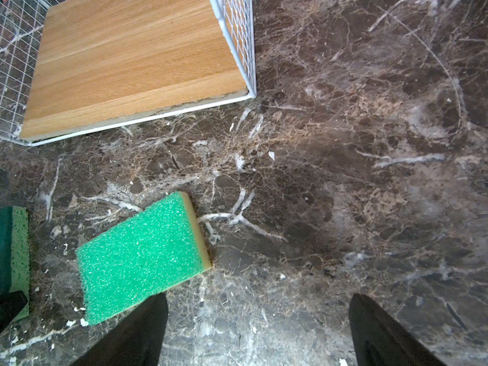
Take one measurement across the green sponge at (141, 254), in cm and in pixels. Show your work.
Actual size: about 11.8 cm
Edge pixels: (82, 284), (199, 227)
Apparent size = sqrt((199 - 82)^2 + (284 - 227)^2) = 130 px
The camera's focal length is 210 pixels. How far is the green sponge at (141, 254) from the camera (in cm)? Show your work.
Distance = focal length * actual size / apparent size = 210 * 11.8 / 130 = 19.1 cm
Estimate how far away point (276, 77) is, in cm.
20.1
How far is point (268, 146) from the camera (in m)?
0.190
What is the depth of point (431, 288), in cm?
14.2
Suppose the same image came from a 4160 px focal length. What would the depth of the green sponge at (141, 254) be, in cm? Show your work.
Distance = focal length * actual size / apparent size = 4160 * 11.8 / 130 = 377.6 cm
